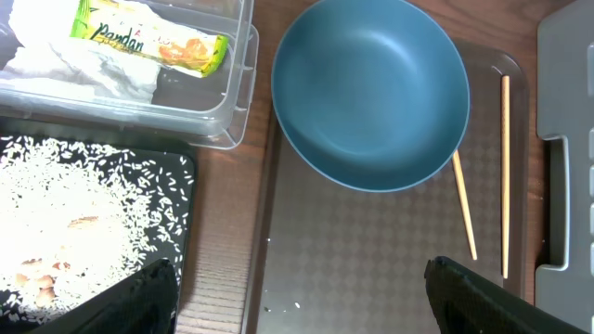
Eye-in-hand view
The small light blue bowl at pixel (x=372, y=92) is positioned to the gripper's right.
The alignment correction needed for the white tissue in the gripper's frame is 209mm left and 34mm up.
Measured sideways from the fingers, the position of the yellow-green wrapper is 171mm left.
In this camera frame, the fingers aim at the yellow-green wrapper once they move up.
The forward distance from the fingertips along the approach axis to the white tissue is 210mm.
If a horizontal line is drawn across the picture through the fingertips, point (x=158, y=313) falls below it.
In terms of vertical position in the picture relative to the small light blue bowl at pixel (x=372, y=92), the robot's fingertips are further down.
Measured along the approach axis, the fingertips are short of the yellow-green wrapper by 247mm.
